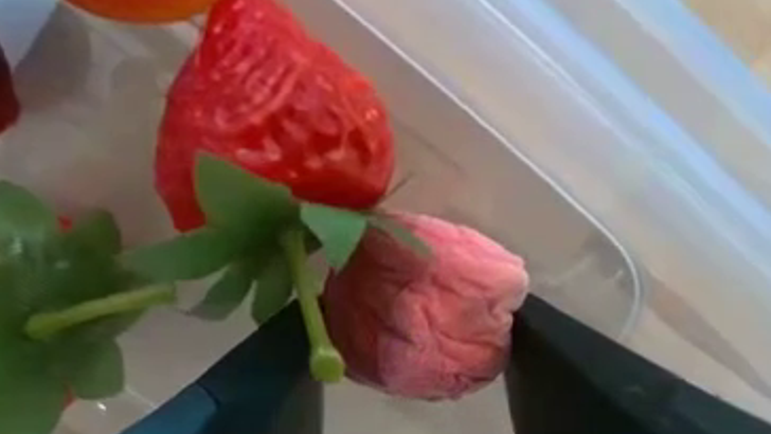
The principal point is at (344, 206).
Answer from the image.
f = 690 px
Operator: Give the 3D coordinates of the tupperware relative to the camera origin, in meters, with the axis convention x right, y down, z forward.
Robot: (0.049, -0.023, 0.104)
